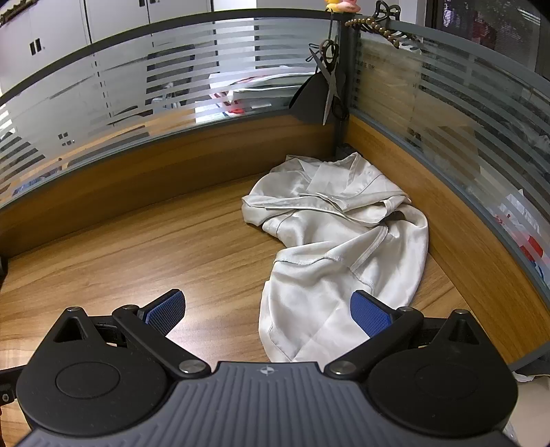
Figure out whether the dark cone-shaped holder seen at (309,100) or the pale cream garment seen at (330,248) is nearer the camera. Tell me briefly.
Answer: That's the pale cream garment.
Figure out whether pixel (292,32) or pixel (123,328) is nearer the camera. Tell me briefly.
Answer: That's pixel (123,328).
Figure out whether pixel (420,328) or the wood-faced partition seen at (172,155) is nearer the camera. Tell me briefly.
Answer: That's pixel (420,328).
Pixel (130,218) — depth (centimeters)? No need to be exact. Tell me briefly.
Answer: It's 41 cm away.
